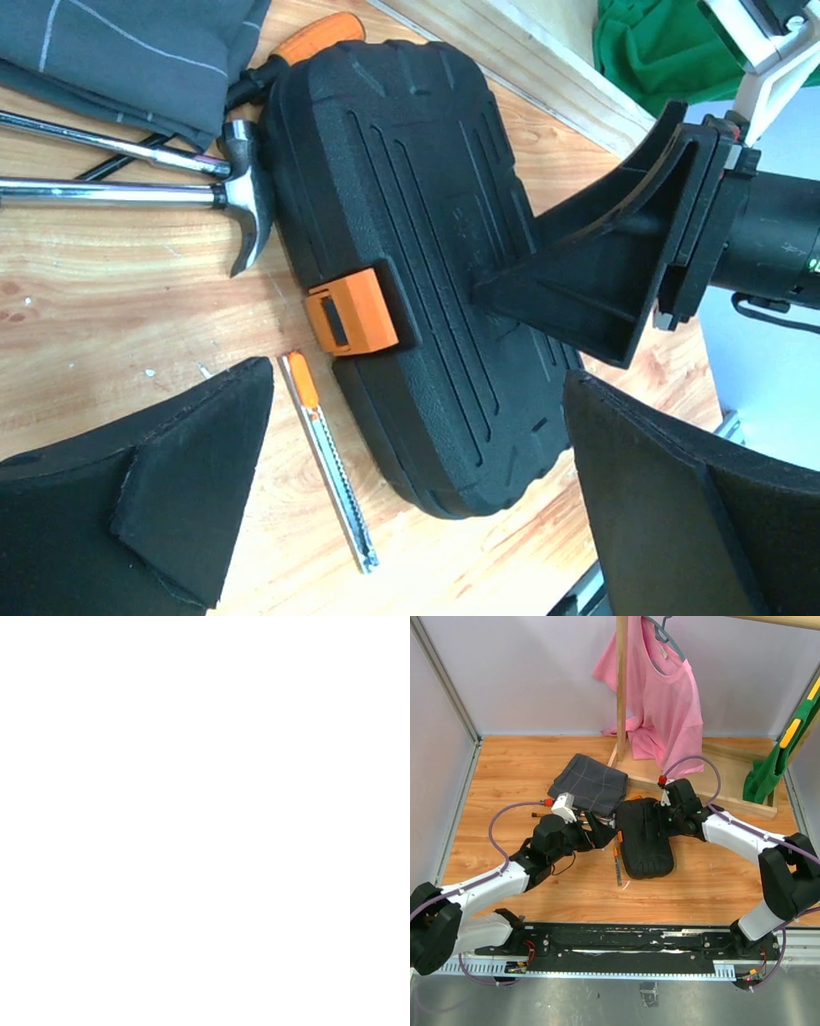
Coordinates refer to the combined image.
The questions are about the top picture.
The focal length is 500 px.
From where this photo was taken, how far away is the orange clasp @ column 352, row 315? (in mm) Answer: roughly 222 mm
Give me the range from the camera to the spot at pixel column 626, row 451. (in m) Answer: roughly 0.102 m
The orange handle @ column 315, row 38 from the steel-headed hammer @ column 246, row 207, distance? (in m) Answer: roughly 0.106 m
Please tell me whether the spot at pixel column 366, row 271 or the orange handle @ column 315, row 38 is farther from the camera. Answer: the orange handle @ column 315, row 38
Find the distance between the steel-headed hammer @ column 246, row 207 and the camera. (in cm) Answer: roughly 23.5 cm
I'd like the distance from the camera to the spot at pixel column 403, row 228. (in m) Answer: roughly 0.232 m
